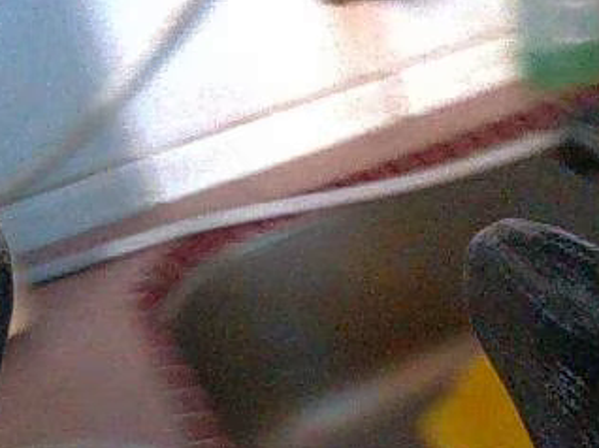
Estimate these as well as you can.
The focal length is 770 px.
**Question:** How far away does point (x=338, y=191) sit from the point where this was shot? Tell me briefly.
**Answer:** The photo places point (x=338, y=191) at a depth of 46.9 centimeters.

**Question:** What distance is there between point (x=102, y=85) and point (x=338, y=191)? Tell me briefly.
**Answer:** distance from point (x=102, y=85) to point (x=338, y=191) is roughly 16.5 centimeters

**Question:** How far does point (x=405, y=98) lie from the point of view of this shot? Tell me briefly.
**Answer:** Along the camera's viewing axis, point (x=405, y=98) is 56.8 centimeters out.

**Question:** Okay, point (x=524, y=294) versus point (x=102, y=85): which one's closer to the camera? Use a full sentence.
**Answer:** Between point (x=524, y=294) and point (x=102, y=85), the one closer to the camera is point (x=524, y=294).

